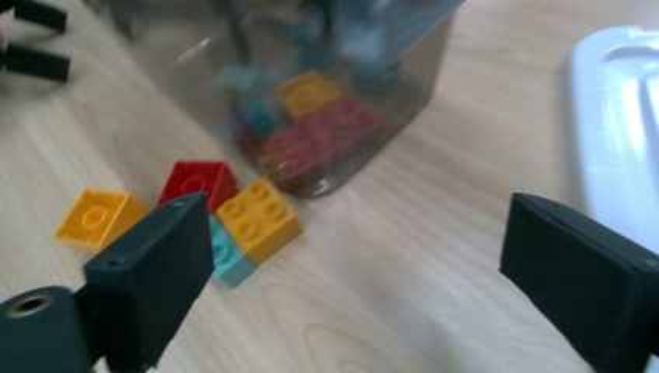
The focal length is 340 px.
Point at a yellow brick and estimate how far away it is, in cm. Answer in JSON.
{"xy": [258, 216], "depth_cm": 16.7}
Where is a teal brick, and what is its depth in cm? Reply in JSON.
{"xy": [229, 260], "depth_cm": 15.9}
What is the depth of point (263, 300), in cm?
16.3
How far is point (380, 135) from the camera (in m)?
0.187
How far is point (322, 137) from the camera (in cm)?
14.7
